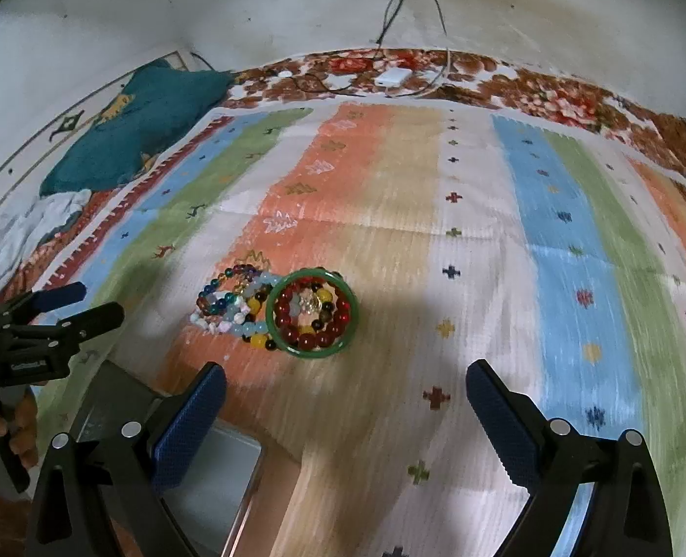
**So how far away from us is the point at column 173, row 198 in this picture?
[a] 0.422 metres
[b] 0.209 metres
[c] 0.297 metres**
a

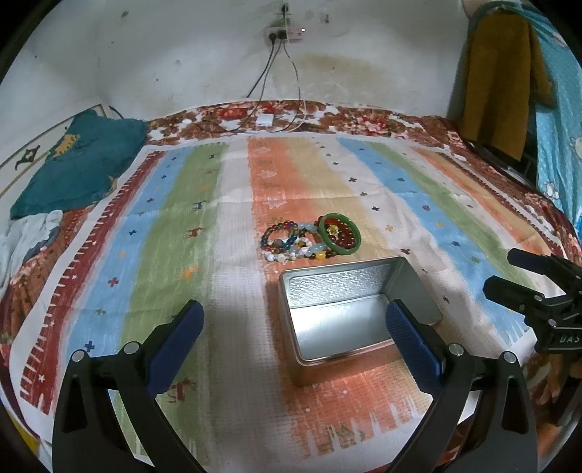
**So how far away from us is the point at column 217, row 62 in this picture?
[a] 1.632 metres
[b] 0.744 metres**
b

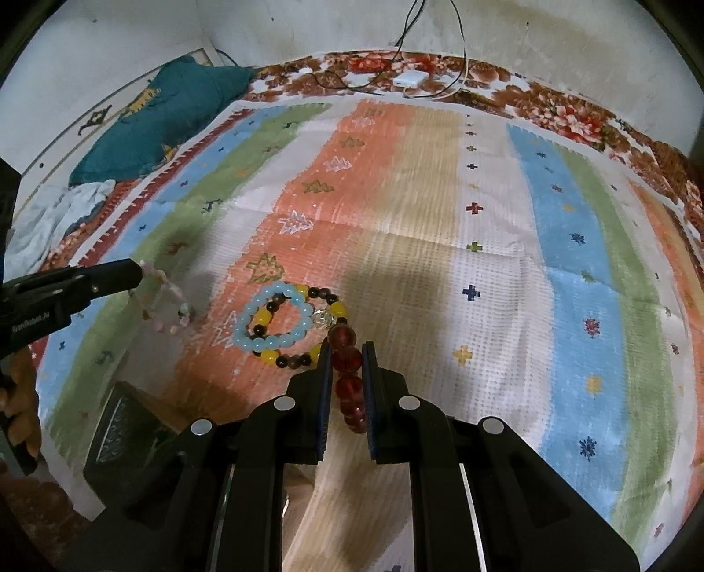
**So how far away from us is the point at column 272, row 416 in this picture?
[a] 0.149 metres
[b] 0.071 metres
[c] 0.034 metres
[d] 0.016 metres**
b

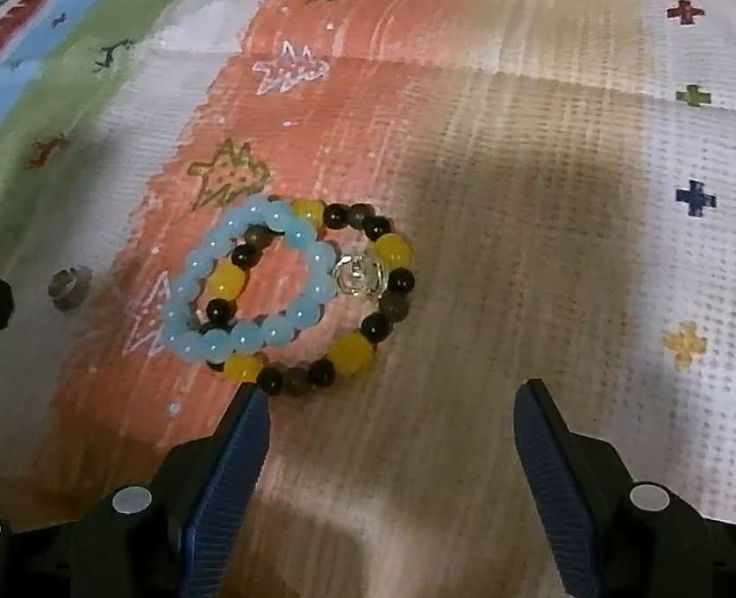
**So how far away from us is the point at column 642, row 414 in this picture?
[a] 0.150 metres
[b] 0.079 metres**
a

